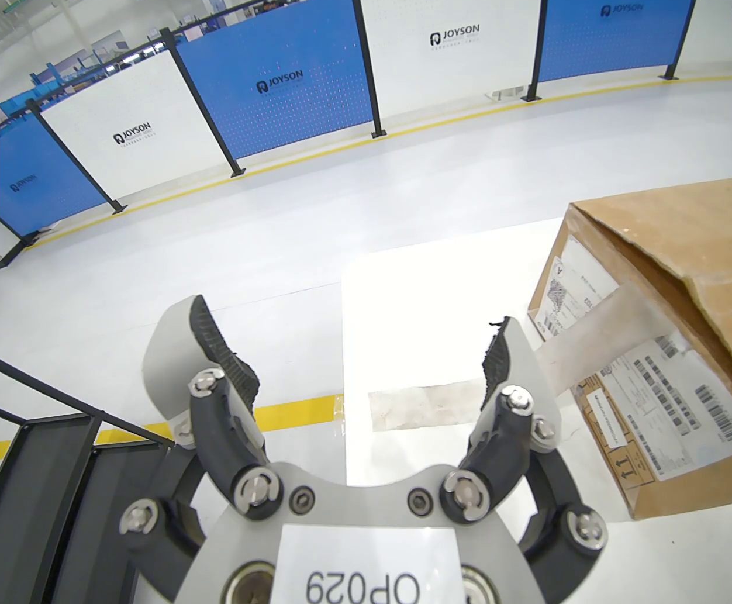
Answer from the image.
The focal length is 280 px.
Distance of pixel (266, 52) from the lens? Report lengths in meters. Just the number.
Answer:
2.083
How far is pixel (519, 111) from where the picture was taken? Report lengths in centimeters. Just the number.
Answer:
241.7
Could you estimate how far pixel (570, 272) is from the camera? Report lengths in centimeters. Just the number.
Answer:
33.1
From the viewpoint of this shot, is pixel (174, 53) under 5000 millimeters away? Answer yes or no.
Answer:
Yes
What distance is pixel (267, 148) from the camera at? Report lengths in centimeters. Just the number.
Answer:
258.5
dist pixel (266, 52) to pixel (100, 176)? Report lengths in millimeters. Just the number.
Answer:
2051
